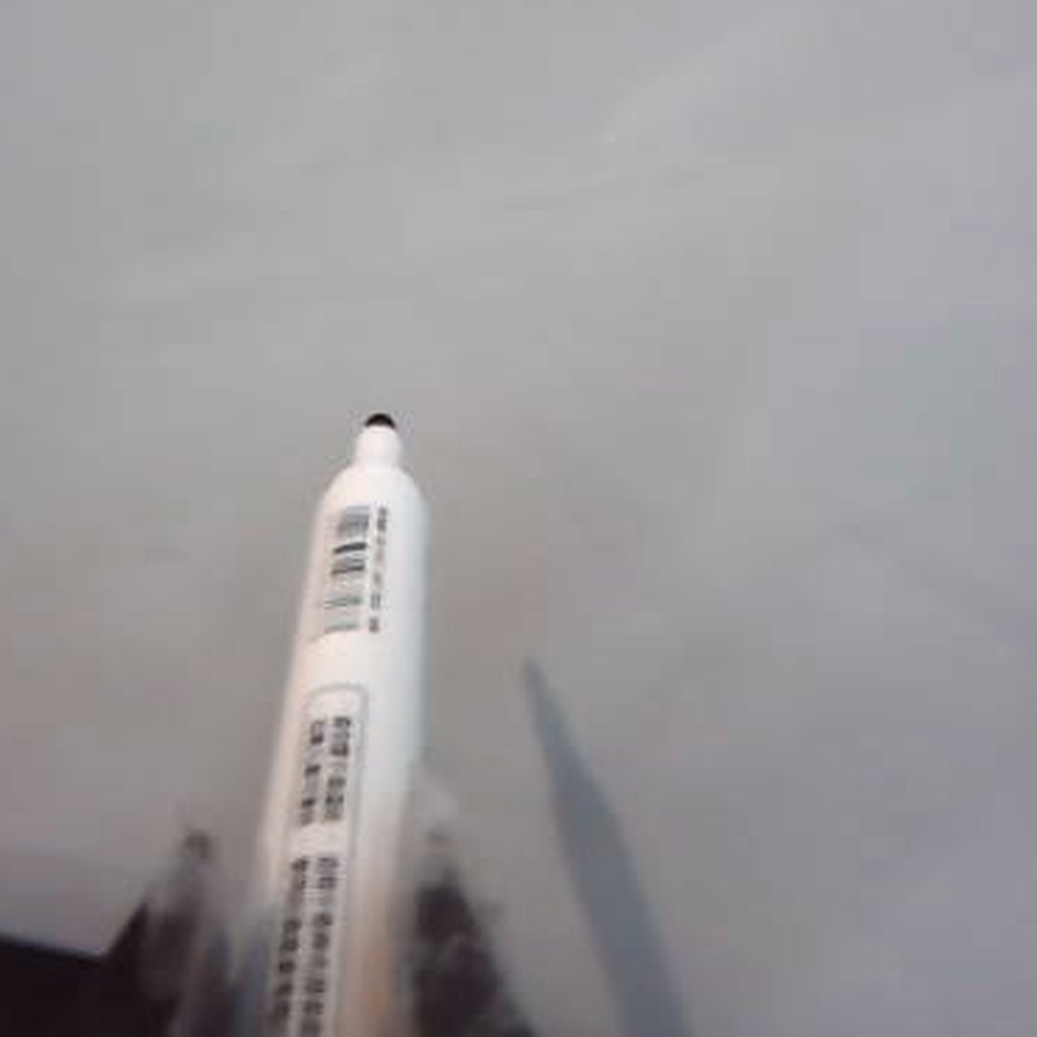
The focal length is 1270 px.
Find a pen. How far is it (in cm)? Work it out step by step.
Location: (350, 675)
Edges: (278, 722), (420, 730)
Apparent span = √((420 − 278)² + (730 − 722)²) = 142 px
Real span ≈ 1.4 cm
Depth = focal length × real span ÷ apparent span = 1270 × 1.4 ÷ 142 = 12.5 cm
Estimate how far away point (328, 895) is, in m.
0.10
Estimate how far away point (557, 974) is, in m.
0.33
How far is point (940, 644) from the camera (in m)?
0.23
